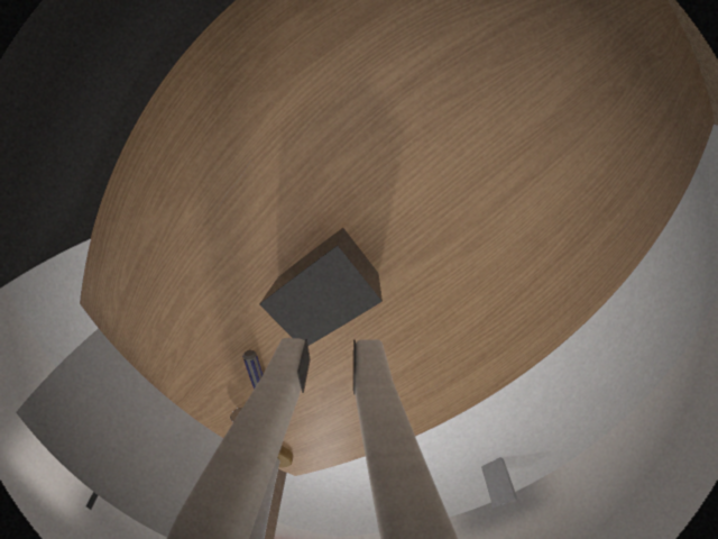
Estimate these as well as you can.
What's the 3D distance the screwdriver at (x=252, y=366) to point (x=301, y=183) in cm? 23.2 cm.
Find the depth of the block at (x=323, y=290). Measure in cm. 20.8 cm.
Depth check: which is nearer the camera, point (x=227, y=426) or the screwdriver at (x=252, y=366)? The screwdriver at (x=252, y=366).
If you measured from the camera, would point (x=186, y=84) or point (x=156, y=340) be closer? Point (x=186, y=84).
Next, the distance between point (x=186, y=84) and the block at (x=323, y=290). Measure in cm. 26.9 cm.
